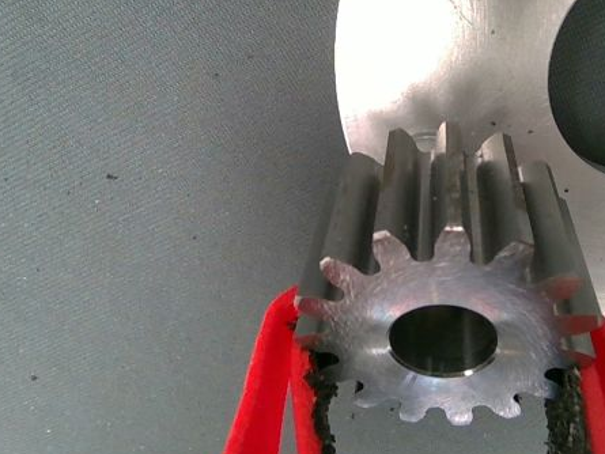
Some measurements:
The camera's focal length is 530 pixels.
* **grip width for the small silvery planetary gear at (445, 291):** 39 millimetres.
